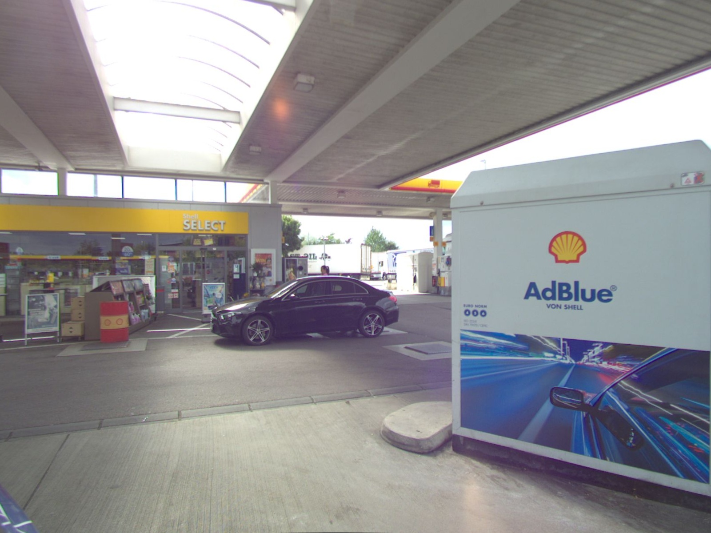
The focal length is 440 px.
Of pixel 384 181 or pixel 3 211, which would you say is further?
pixel 384 181

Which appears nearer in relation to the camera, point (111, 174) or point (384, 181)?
point (111, 174)

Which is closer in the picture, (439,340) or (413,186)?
(439,340)

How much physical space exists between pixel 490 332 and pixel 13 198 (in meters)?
15.1

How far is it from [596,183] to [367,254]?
42.3m

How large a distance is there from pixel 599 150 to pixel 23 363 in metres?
9.18

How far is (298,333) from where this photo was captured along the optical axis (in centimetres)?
973

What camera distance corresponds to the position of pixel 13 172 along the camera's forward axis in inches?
556

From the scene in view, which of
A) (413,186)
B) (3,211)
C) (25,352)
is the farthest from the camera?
(413,186)

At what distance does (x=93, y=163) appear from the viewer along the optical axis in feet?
46.2

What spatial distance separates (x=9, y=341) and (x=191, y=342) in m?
4.62

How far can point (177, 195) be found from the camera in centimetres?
1624

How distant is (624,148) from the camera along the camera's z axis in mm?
3071

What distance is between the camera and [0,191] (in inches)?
551

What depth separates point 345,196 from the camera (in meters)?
20.9

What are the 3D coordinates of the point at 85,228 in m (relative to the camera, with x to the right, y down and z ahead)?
(-9.08, -1.23, 14.60)

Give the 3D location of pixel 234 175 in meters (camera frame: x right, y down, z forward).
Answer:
(-4.55, -3.32, 16.45)

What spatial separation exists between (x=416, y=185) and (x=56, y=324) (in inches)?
584

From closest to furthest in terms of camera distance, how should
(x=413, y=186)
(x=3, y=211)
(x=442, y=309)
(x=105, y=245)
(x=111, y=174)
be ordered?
(x=3, y=211) → (x=111, y=174) → (x=442, y=309) → (x=413, y=186) → (x=105, y=245)

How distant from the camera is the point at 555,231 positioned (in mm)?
3142

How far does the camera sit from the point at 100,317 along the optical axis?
9711 mm

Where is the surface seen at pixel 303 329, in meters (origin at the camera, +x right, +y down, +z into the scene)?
(-1.17, 1.37, 9.91)

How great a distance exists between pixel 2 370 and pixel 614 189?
885 cm
